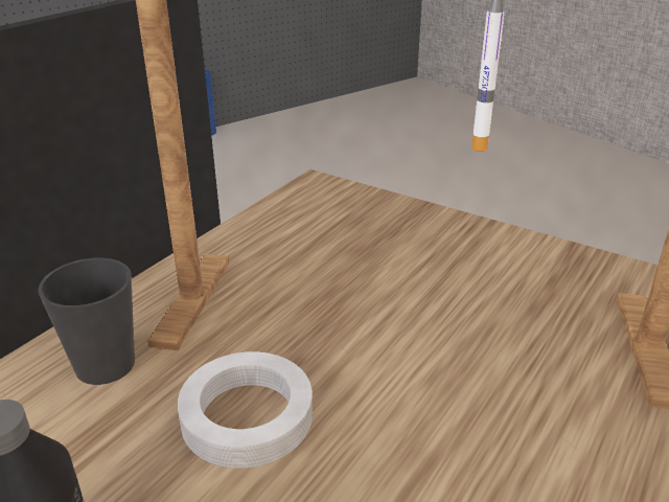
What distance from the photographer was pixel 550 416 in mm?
570

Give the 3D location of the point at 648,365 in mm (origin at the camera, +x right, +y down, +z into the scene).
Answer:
(286, 104, 608)

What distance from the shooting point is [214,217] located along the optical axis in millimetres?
1174

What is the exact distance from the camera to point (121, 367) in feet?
1.989

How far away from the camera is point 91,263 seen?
0.609 m

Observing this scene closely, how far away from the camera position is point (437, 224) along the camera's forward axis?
857 mm

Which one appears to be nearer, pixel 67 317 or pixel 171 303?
pixel 67 317

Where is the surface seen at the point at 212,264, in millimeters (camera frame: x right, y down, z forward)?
(-138, 15, 755)

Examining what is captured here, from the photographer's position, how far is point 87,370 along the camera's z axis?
0.593 m

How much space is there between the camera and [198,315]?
688 mm

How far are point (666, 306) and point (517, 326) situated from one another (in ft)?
0.453

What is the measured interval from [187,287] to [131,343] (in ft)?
0.321

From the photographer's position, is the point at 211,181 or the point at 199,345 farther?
the point at 211,181

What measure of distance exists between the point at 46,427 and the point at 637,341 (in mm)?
539

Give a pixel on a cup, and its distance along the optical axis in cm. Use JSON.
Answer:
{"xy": [94, 324], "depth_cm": 56.1}

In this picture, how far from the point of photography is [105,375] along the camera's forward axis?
0.600 m

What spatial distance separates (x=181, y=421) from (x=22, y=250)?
45.2cm

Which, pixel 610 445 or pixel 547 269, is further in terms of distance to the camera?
pixel 547 269

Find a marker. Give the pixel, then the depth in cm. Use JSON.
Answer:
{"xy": [488, 75], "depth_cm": 53.0}
